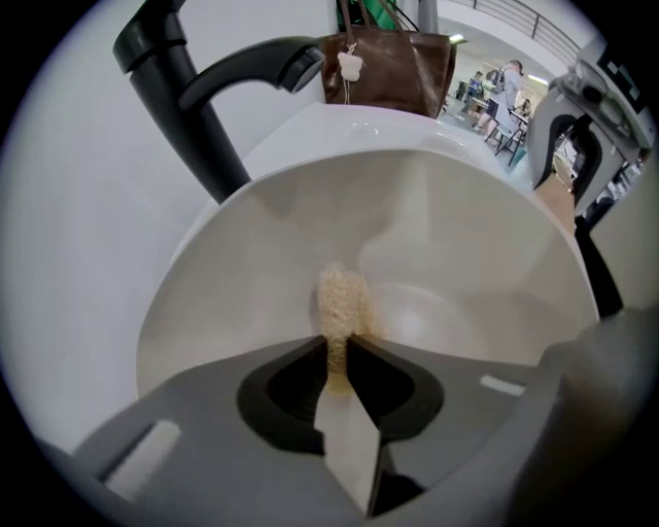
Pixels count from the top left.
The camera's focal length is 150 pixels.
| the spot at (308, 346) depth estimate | 0.085 m |
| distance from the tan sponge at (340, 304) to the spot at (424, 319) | 0.074 m |
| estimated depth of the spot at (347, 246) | 0.115 m |
